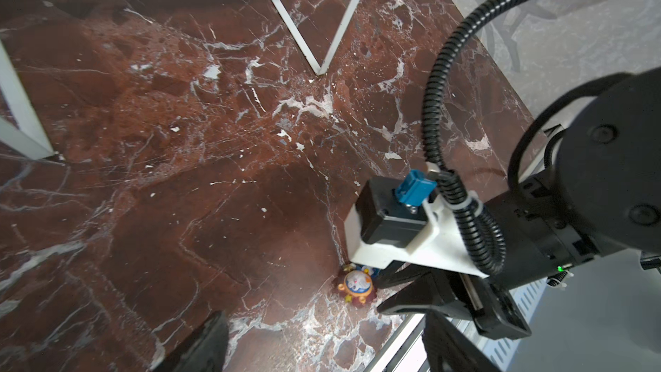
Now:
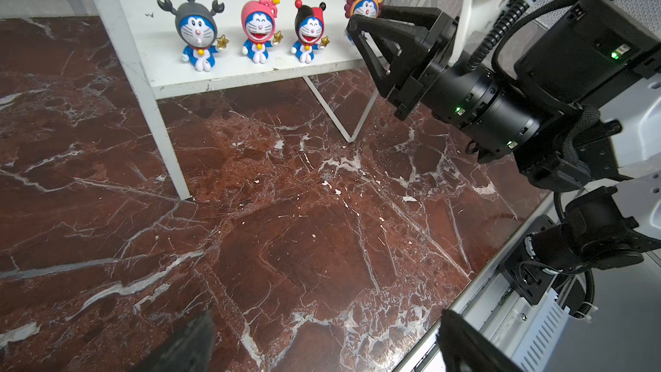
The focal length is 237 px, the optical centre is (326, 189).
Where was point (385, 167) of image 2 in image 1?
[364, 112]
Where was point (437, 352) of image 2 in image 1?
[414, 344]
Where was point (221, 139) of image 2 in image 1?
[111, 57]
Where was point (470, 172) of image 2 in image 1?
[464, 122]
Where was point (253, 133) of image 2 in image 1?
[170, 51]
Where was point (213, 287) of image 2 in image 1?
[102, 297]
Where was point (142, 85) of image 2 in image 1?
out of view
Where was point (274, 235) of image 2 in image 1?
[204, 211]
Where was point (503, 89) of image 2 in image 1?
moved
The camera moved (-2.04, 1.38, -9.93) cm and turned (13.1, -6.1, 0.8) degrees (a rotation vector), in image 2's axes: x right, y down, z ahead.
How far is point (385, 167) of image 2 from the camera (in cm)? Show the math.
Same point in image 1: (364, 112)
Lens distortion: small
Without the rotation = (364, 112) rotated by (-13.1, 6.1, -0.8) degrees = (387, 167)
Disparity in x = 387 − 385 = 2 px, too small to triangulate
Estimated depth ≈ 44.1 cm
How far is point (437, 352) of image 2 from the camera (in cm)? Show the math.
Same point in image 1: (414, 344)
Lens distortion: small, but non-square pixels can throw off triangulation
Estimated depth ≈ 30.5 cm
